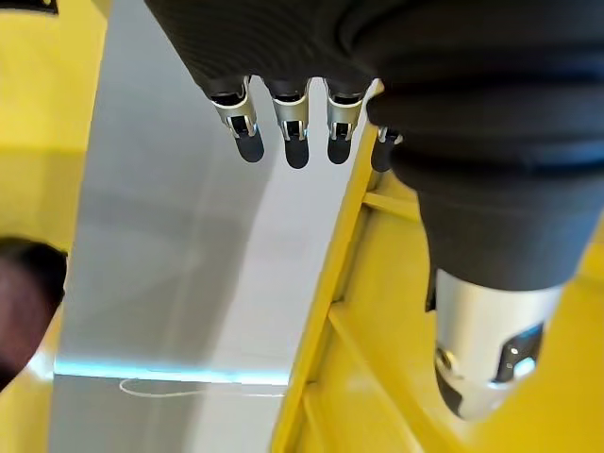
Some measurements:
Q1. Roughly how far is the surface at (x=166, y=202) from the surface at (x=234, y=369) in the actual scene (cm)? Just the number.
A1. 52.7

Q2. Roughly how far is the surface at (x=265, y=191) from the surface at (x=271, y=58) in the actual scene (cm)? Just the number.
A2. 74.2

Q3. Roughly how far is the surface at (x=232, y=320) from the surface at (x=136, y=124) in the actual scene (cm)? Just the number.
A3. 56.3

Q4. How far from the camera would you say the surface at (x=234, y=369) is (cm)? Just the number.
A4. 90.0

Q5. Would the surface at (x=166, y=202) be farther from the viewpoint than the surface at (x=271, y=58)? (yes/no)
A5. yes

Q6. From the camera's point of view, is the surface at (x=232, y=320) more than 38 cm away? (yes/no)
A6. yes

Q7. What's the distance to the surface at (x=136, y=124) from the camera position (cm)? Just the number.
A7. 69.5

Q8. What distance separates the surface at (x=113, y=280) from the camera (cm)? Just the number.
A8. 76.9

